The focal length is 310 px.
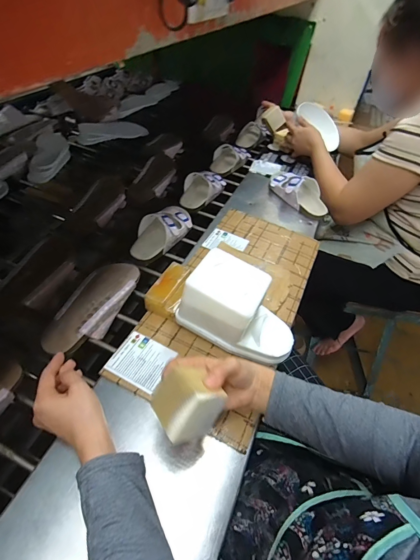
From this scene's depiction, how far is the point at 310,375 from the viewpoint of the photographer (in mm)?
594

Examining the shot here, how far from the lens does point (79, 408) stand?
36.5 cm

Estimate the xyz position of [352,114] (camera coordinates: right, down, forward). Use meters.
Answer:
(0.603, -0.701, 1.301)

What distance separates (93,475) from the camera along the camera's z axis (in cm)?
32.5

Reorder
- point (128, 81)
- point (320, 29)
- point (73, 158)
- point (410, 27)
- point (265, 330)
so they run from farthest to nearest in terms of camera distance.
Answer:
point (128, 81)
point (320, 29)
point (73, 158)
point (410, 27)
point (265, 330)

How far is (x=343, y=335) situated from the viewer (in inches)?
46.74

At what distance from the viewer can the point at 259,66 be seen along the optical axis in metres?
1.39

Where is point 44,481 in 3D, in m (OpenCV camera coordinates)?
(-0.196, 0.238, 0.364)

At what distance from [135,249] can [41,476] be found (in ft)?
1.48

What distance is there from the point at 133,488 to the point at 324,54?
154.7cm

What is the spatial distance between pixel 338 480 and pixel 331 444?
67mm

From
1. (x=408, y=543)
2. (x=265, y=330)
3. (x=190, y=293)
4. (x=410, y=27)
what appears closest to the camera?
(x=408, y=543)

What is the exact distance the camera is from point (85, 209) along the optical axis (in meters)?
0.73

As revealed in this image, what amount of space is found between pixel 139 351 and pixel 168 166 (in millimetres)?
630

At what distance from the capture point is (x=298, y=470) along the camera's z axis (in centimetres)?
44.2

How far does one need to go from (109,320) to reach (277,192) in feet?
1.87

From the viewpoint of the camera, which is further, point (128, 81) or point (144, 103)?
point (128, 81)

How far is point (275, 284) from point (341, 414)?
28.7 centimetres

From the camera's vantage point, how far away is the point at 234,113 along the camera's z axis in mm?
1583

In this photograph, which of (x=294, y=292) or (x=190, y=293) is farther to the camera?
(x=294, y=292)

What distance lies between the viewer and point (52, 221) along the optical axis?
131.9cm

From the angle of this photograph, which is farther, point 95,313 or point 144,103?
point 144,103

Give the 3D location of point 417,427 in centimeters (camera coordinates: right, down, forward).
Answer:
(23.7, 16.7, 35.1)
